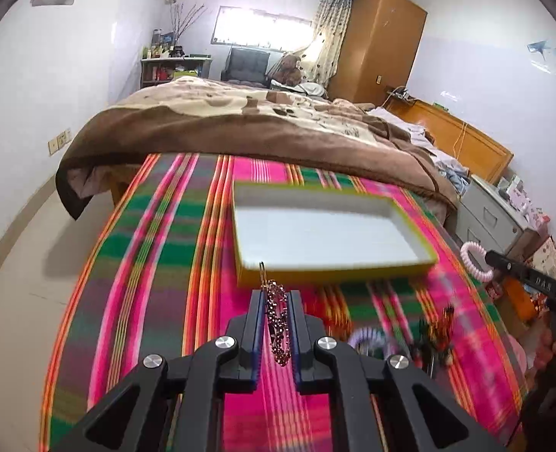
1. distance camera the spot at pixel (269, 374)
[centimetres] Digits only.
16.0
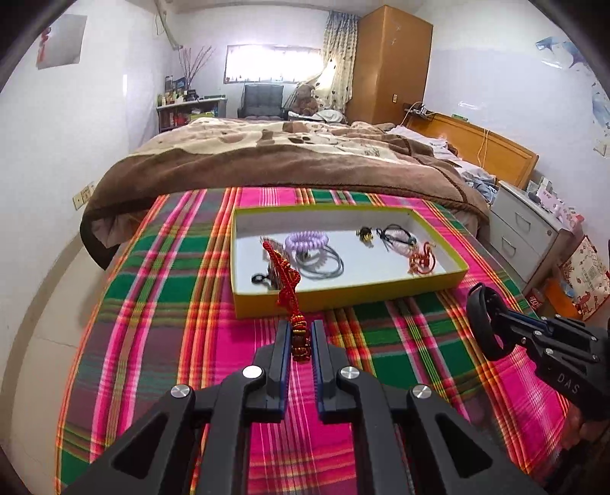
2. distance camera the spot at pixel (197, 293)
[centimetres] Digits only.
21.8
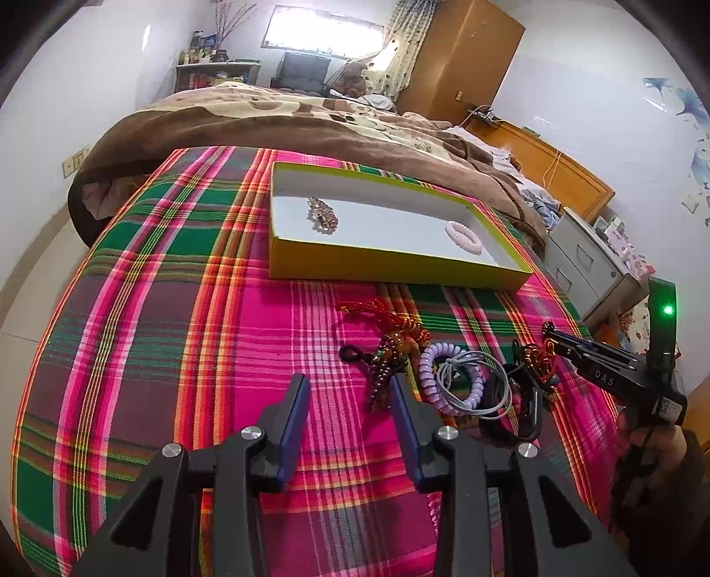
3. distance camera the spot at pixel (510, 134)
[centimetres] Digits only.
145.3
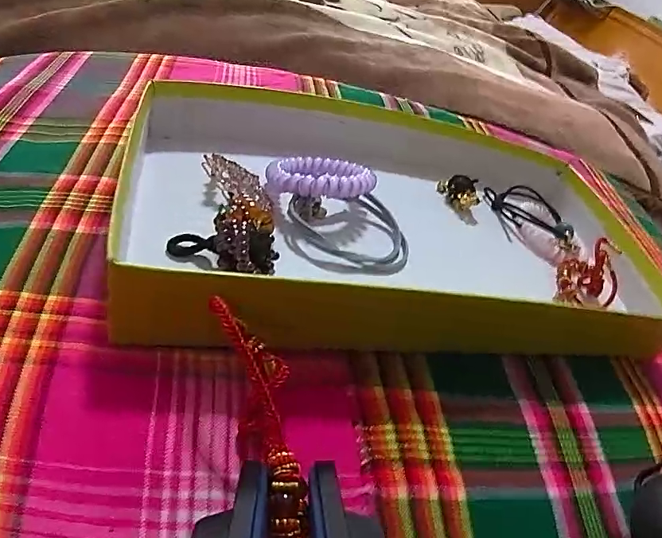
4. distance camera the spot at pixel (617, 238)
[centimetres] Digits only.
27.6
